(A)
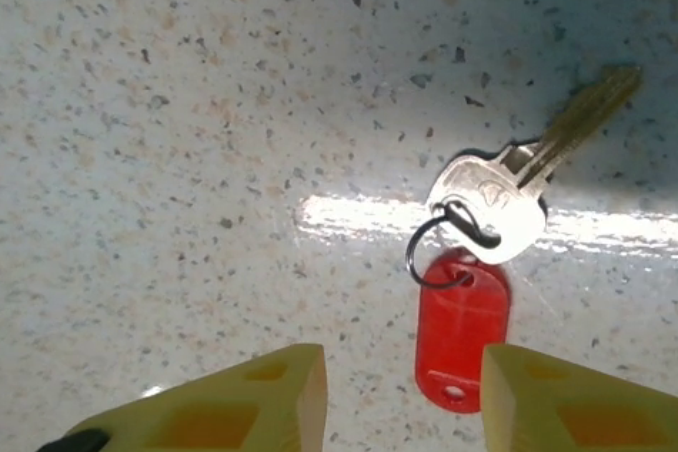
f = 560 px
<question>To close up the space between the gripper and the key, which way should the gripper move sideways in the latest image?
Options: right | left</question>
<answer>right</answer>
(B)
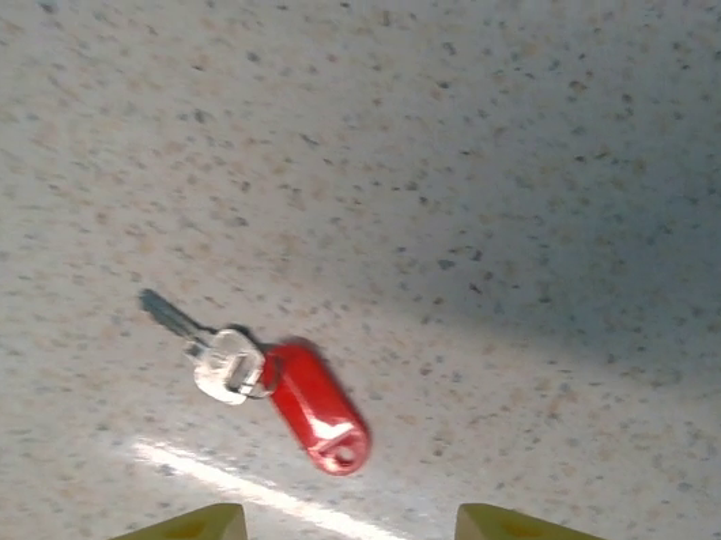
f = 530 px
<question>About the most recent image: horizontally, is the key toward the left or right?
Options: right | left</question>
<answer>left</answer>
